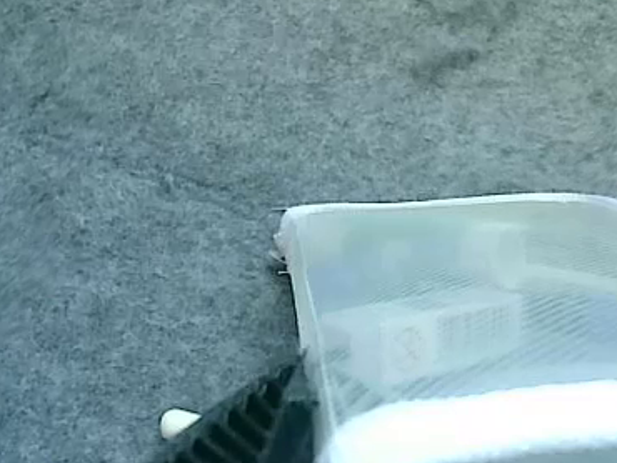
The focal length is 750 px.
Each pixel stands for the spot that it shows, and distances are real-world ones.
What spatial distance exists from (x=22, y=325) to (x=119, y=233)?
51mm

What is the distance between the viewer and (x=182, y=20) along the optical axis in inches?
13.50

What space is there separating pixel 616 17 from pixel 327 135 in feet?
0.445

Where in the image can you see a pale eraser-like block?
[441,333]

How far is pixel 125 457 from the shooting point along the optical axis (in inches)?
11.06

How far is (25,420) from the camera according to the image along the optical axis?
0.289 meters

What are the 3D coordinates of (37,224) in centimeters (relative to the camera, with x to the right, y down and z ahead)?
(-11.0, -0.3, 31.6)

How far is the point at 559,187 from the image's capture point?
0.990 feet

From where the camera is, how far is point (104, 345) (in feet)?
0.972

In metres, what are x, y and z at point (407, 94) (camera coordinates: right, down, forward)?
(0.042, -0.058, 0.321)

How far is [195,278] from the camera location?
11.90 inches

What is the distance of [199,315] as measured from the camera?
297mm

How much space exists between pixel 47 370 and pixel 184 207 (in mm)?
83

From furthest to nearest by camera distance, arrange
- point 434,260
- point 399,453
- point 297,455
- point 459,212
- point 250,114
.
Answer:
point 250,114
point 459,212
point 434,260
point 297,455
point 399,453

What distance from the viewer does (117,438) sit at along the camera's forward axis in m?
0.283

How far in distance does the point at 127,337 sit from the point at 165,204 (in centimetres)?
5.7

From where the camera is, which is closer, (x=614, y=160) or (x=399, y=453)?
(x=399, y=453)

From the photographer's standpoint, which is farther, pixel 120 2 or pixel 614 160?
pixel 120 2
